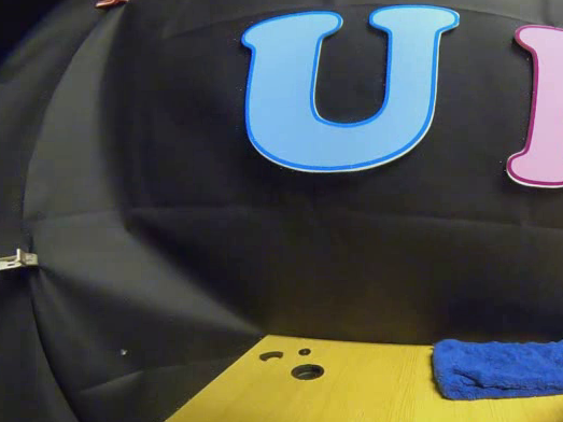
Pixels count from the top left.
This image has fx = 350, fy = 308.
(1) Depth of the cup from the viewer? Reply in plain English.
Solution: I can't spot any cup.
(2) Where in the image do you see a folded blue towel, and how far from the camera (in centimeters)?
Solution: column 525, row 368, 37.1 centimeters
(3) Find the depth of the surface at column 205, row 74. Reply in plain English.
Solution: The surface at column 205, row 74 sits about 57.3 centimeters away.
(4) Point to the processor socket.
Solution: I can't find the processor socket in this picture.
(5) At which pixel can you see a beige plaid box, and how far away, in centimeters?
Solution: I'd need a view that shows the beige plaid box, and this one doesn't.
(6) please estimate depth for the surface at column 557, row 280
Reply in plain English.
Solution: The depth is 41.3 centimeters.
